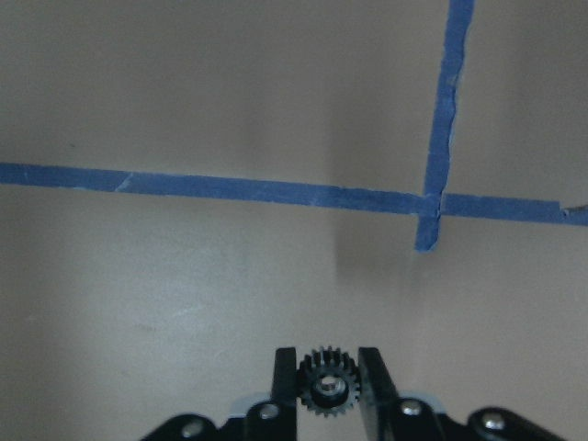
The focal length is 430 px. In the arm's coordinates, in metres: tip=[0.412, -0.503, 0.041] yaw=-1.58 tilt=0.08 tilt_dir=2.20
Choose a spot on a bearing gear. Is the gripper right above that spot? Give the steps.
Bearing gear: at (327, 372)
Where the gripper would land: (327, 374)
Offset right in the picture ≈ 0.001 m
Offset up in the picture ≈ 0.003 m
Picture right, in the arm's axes = (cos(yaw), sin(yaw)) = (cos(-1.58), sin(-1.58)) = (-0.009, -1.000)
Picture up, in the arm's axes = (-sin(yaw), cos(yaw)) = (1.000, -0.009)
Move = offset right * picture right + offset up * picture up = 0.001 * (-0.009, -1.000) + 0.003 * (1.000, -0.009) = (0.003, -0.001) m
Target = tip + move = (0.412, -0.503) + (0.003, -0.001) = (0.415, -0.504) m
Length of the move = sqrt(0.003^2 + (-0.001)^2) = 0.003 m
Lined up (within 0.02 m)? 0.003 < 0.02, so yes
